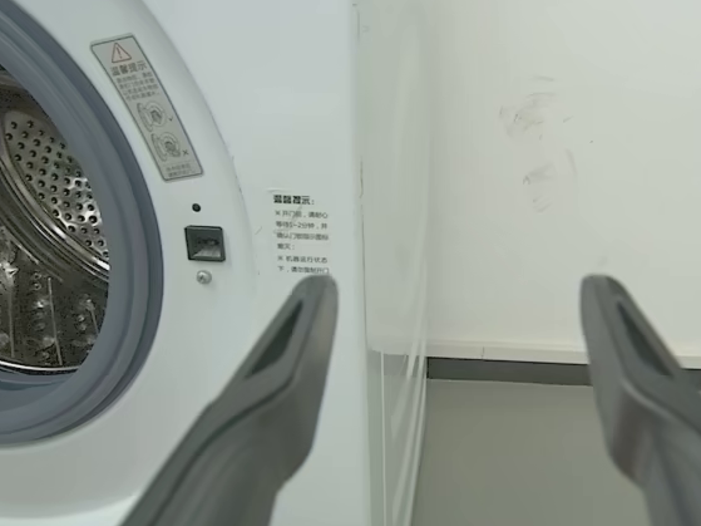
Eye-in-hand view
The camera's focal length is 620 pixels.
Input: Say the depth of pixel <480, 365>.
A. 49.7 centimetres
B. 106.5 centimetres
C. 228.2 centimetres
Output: B
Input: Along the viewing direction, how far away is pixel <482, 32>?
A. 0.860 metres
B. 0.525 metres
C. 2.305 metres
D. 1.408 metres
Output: A
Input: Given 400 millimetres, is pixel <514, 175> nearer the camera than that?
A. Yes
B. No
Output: B
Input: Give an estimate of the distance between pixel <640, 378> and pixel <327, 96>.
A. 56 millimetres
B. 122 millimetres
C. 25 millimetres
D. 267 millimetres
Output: D
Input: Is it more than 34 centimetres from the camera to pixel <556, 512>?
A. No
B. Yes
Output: B
